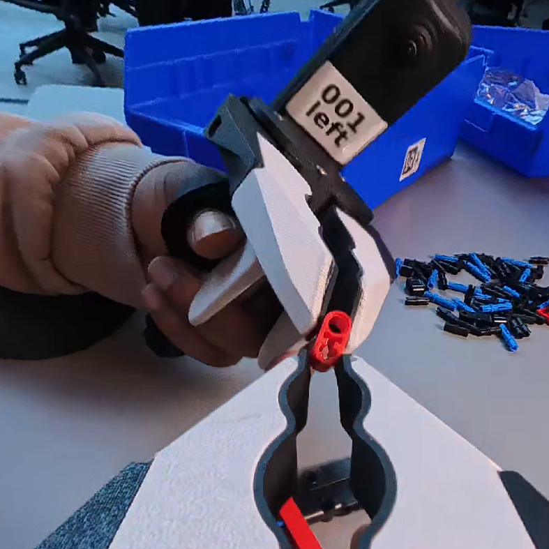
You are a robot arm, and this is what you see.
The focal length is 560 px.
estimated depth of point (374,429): 99 millimetres
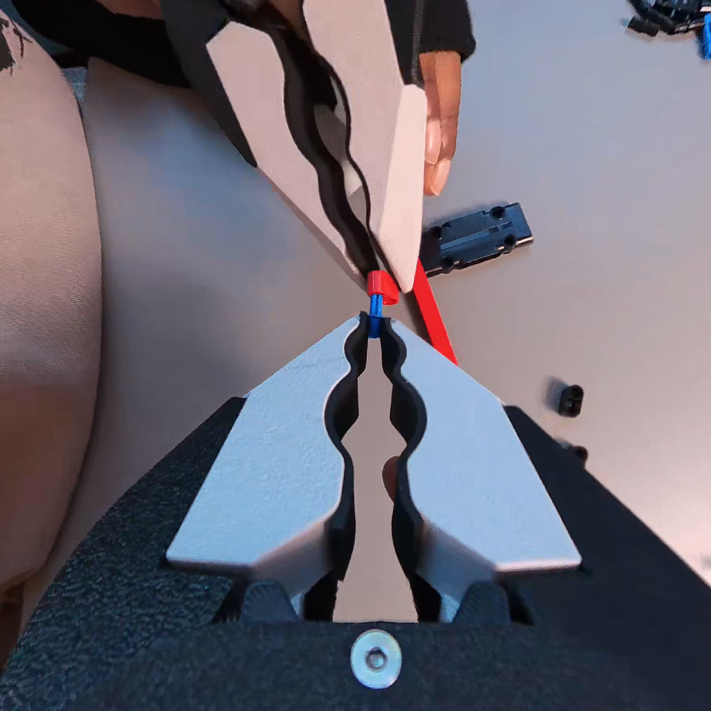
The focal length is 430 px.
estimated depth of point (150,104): 258 millimetres
